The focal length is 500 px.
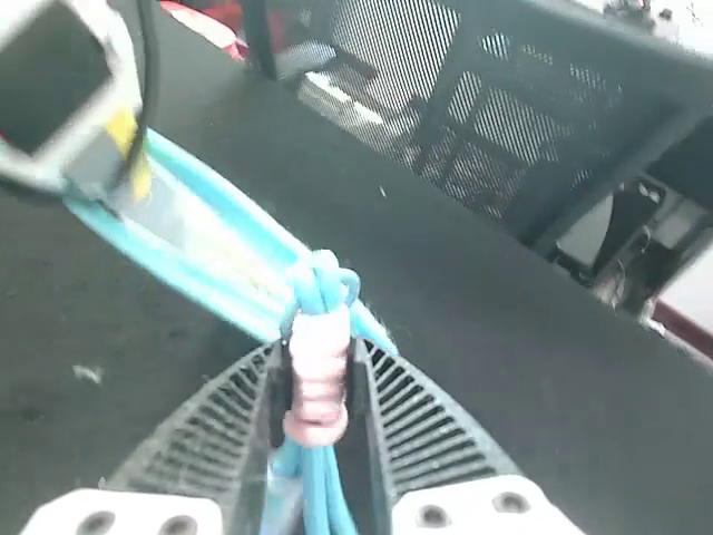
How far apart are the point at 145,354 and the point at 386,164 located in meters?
0.30

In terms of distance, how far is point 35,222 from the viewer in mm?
344

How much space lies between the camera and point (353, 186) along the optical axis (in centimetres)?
46.3

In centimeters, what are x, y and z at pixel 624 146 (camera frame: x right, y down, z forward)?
(23.0, -9.6, 42.6)

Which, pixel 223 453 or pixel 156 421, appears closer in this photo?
pixel 223 453

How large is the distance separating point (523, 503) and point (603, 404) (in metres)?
0.33

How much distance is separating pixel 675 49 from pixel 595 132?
8.5 centimetres

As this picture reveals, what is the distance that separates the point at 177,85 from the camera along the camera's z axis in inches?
19.89

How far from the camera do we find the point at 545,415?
1.119 ft

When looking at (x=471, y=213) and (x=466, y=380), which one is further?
(x=471, y=213)

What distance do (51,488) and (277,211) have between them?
24.4 cm

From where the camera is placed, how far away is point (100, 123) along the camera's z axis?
13.6cm

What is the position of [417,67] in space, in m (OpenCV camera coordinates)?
(0.065, -0.188, 0.490)

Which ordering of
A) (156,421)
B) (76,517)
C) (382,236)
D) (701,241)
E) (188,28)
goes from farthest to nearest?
(701,241) → (188,28) → (382,236) → (156,421) → (76,517)

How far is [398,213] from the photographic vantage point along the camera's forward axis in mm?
453

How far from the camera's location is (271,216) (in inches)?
16.02

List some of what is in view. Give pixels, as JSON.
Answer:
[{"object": "black mesh rack", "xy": [490, 124]}]

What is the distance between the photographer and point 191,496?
8.0 centimetres
